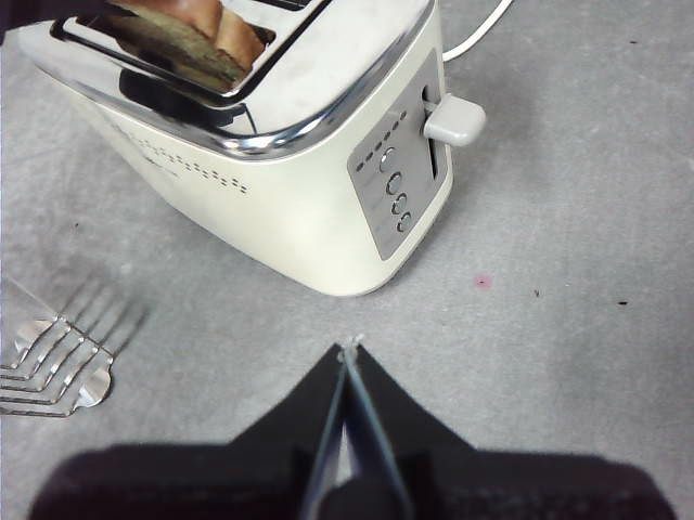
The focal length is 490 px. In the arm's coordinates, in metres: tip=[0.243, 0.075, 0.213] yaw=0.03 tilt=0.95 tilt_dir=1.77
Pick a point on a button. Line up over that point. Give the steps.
Button: pixel (389, 159)
Going straight down, the gripper lands at: (425, 472)
Error right in the picture: about 0.002 m
Error up in the picture: about 0.138 m
Picture right, in the arm's axes = (cos(yaw), sin(yaw)) = (cos(0.03), sin(0.03)) = (1.000, 0.030)
Picture up, in the arm's axes = (-sin(yaw), cos(yaw)) = (-0.030, 1.000)
Move = error right * picture right + error up * picture up = 0.002 * (1.000, 0.030) + 0.138 * (-0.030, 1.000) = (-0.002, 0.138) m
New position = tip + move = (0.243, 0.075) + (-0.002, 0.138) = (0.241, 0.213) m
Length of the move = sqrt((-0.002)^2 + 0.138^2) = 0.138 m
Lined up already (within 0.02 m)? 0.138 >= 0.02, so no
